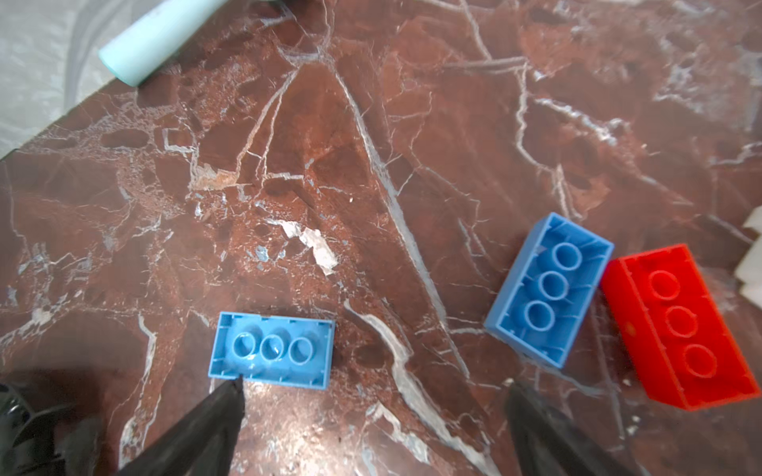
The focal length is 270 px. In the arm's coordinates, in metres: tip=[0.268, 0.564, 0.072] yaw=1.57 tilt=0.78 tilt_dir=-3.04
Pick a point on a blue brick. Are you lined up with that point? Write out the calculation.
Blue brick: at (270, 350)
Where the gripper would land if lowered straight down: (378, 370)
Offset right in the picture ≈ -0.059 m
Offset up in the picture ≈ 0.010 m
Picture right, in the arm's axes = (cos(yaw), sin(yaw)) = (cos(1.57), sin(1.57)) = (0.001, 1.000)
Picture up, in the arm's axes = (-sin(yaw), cos(yaw)) = (-1.000, 0.001)
Move = offset right · picture right + offset up · picture up = -0.059 · (0.001, 1.000) + 0.010 · (-1.000, 0.001) = (-0.010, -0.059) m
New position = tip + move = (0.268, 0.564) + (-0.010, -0.059) = (0.258, 0.505) m
Distance to move = √((-0.010)² + (-0.059)²) = 0.060 m
Lined up (within 0.02 m)? 0.060 ≥ 0.02, so no
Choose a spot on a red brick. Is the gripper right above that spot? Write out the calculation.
Red brick: at (680, 325)
Where the gripper would land if lowered straight down: (378, 370)
Offset right in the picture ≈ 0.145 m
Offset up in the picture ≈ 0.020 m
Picture right, in the arm's axes = (cos(yaw), sin(yaw)) = (cos(1.57), sin(1.57)) = (0.001, 1.000)
Picture up, in the arm's axes = (-sin(yaw), cos(yaw)) = (-1.000, 0.001)
Move = offset right · picture right + offset up · picture up = 0.145 · (0.001, 1.000) + 0.020 · (-1.000, 0.001) = (-0.020, 0.145) m
New position = tip + move = (0.268, 0.564) + (-0.020, 0.145) = (0.248, 0.709) m
Distance to move = √((-0.020)² + 0.145²) = 0.146 m
Lined up (within 0.02 m)? 0.146 ≥ 0.02, so no
